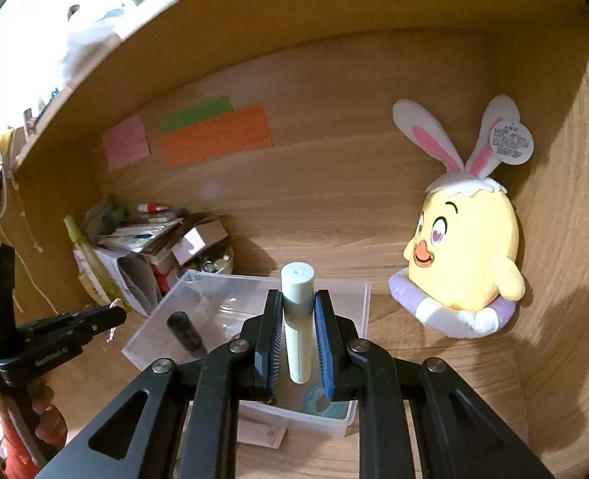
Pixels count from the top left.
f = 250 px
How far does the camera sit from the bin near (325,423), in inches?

Approx. 6 inches

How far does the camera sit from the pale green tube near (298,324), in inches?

Approx. 5 inches

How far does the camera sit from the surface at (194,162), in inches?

Approx. 15 inches

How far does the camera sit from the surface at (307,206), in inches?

Approx. 15 inches

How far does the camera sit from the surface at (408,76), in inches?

Approx. 9 inches

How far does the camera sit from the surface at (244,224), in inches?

Approx. 16 inches

